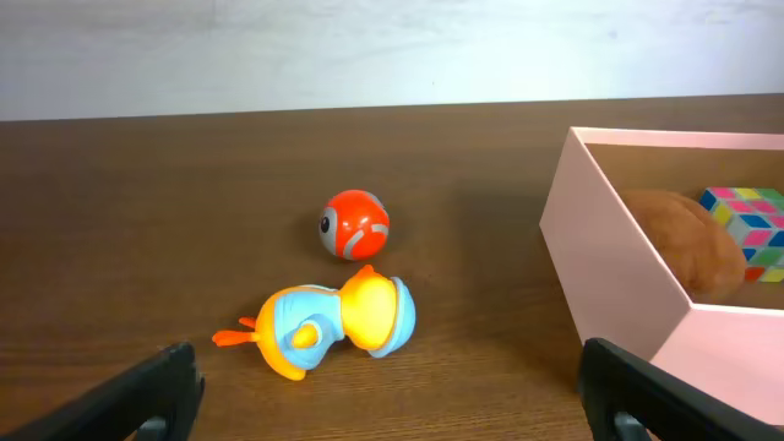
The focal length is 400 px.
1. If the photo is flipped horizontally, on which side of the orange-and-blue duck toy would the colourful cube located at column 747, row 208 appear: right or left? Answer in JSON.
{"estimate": "left"}
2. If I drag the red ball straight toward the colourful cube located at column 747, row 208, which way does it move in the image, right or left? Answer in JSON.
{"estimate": "right"}
